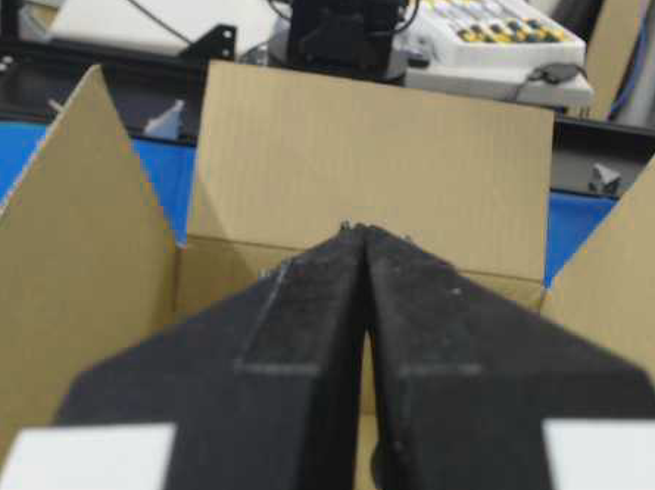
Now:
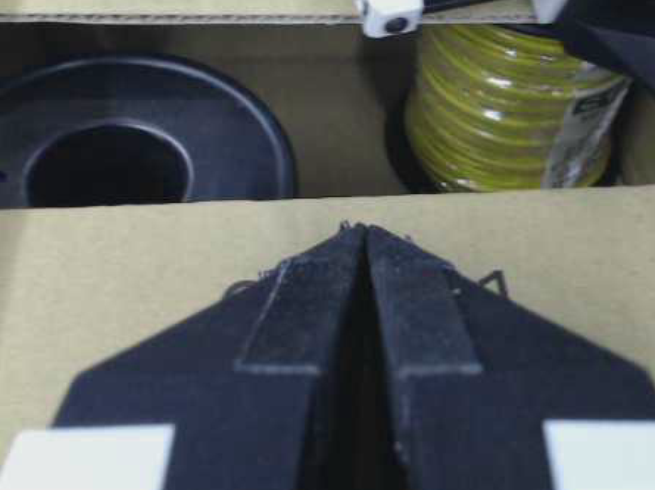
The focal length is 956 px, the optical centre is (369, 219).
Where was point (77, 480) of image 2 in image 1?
on the gripper
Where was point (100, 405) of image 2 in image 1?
on the gripper
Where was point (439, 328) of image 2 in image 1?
on the gripper
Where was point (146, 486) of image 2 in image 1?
on the gripper
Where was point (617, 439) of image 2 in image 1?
on the gripper
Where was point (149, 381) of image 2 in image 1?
on the gripper
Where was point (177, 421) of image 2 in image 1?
on the gripper
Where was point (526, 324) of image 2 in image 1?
on the gripper
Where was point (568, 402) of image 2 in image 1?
on the gripper
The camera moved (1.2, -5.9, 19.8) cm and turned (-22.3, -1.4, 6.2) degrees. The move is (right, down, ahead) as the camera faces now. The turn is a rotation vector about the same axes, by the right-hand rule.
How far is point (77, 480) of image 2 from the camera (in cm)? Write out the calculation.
Same point in image 1: it moves with the camera, so can't triangulate
Depth by eye ≈ 7.5 cm
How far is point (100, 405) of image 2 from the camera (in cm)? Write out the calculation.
Same point in image 1: it moves with the camera, so can't triangulate
Depth by eye ≈ 8.7 cm
